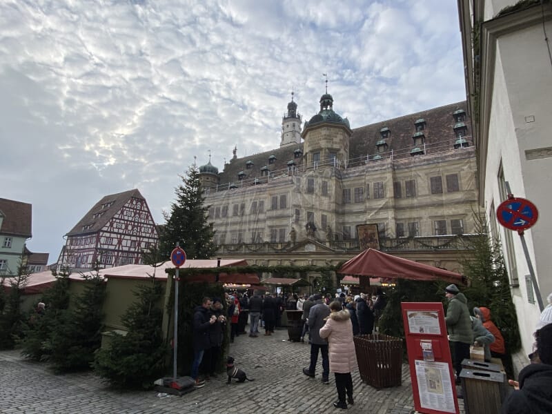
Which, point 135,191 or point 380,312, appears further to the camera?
point 135,191

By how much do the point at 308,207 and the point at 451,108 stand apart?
62.4 feet

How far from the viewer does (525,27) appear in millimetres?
5633

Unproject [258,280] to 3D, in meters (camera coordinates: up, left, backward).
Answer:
(-2.29, 0.55, -10.05)

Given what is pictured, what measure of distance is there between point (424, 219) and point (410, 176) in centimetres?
428

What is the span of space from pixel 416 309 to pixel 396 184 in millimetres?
27855

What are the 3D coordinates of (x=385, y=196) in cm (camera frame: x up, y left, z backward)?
(96, -1046, -3081)

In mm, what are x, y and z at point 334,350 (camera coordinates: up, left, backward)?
(-2555, -1048, -5723)

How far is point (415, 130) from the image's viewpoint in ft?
115

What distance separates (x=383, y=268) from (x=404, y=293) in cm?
200

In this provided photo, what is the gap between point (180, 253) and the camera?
23.7ft

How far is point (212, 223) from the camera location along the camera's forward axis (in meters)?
20.9

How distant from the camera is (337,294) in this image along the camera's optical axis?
22.9 metres

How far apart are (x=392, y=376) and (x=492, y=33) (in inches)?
274

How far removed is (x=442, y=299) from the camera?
8961 mm

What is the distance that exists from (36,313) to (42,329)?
1.91m

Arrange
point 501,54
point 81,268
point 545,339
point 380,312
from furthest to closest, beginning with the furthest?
1. point 81,268
2. point 380,312
3. point 501,54
4. point 545,339

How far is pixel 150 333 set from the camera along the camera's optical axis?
718 cm

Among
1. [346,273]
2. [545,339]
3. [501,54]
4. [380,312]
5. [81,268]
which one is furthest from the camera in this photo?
[81,268]

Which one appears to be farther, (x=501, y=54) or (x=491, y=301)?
(x=491, y=301)

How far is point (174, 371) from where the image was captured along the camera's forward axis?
22.2 feet

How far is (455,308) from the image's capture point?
598cm

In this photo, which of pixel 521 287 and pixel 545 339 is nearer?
pixel 545 339
